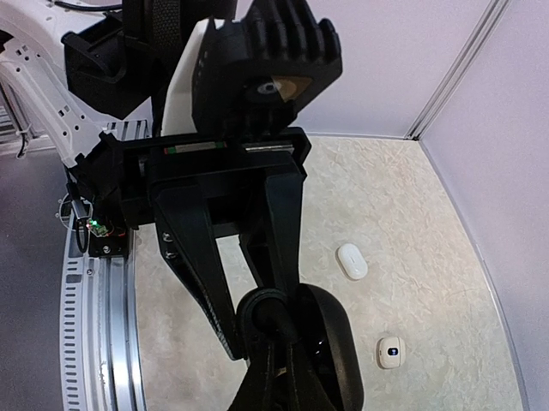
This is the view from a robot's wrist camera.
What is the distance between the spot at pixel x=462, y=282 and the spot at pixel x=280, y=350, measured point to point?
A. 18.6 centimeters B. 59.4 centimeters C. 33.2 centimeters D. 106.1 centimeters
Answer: B.
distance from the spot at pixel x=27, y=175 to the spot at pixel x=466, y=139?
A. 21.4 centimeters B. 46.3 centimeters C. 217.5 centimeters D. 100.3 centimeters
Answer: D.
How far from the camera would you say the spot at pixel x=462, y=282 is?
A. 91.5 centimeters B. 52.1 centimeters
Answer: B.
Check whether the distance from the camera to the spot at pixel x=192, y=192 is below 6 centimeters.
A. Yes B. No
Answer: B.
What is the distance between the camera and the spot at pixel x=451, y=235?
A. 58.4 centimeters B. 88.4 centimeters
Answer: A.
